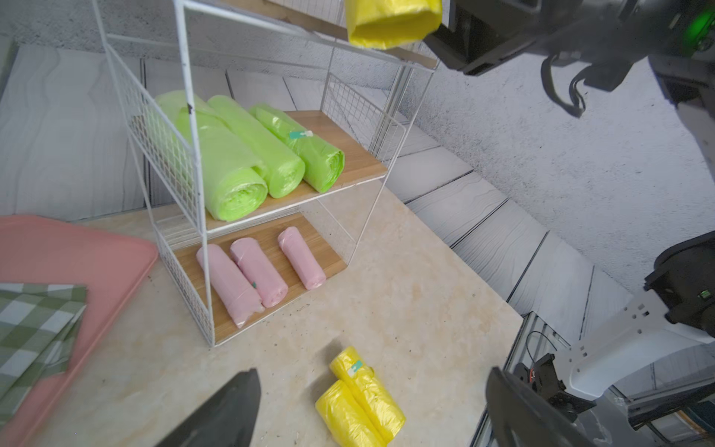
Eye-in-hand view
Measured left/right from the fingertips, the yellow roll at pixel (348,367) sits 0.028 metres to the left.
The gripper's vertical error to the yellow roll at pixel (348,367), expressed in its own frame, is 0.264 metres down.
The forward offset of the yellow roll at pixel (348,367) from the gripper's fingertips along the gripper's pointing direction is 0.206 metres.
